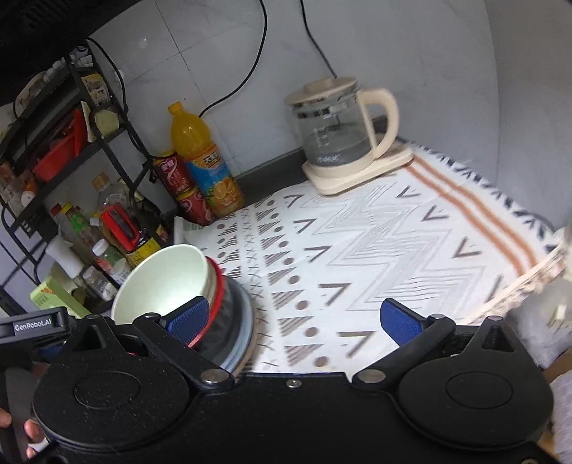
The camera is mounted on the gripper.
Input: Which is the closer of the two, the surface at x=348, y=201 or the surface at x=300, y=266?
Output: surface at x=300, y=266
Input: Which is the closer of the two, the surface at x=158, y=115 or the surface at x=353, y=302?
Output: surface at x=353, y=302
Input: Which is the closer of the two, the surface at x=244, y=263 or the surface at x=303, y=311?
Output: surface at x=303, y=311
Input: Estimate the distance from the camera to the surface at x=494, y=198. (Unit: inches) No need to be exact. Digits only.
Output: 14
